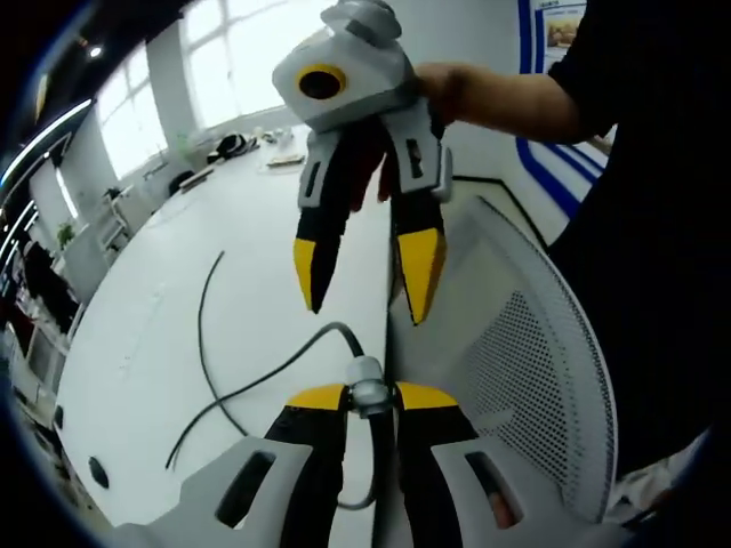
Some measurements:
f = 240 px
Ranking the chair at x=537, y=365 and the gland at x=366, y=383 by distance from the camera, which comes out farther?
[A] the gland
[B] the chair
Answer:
[B]
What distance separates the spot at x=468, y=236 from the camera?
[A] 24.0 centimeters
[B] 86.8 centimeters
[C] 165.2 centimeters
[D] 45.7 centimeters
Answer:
[A]
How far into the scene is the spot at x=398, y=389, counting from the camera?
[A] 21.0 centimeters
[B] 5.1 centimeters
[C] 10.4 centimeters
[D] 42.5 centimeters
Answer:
[C]
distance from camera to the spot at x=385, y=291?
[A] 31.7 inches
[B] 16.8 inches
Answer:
[B]
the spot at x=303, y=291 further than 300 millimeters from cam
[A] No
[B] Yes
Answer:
[A]
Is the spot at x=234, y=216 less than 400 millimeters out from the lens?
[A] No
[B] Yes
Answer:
[A]
